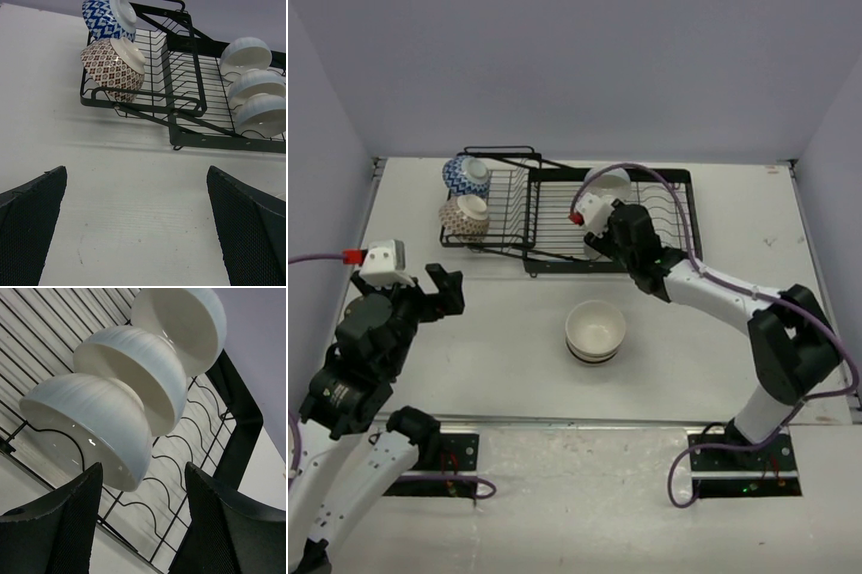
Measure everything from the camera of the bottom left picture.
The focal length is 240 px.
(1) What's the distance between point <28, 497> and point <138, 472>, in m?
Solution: About 0.130 m.
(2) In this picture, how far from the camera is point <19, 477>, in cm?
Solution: About 23.1 cm.
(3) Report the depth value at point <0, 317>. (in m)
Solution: About 0.229 m.
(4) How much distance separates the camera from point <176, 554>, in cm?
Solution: About 33.0 cm.
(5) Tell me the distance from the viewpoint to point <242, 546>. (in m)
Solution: About 0.061 m.
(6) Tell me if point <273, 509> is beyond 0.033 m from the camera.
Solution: Yes.
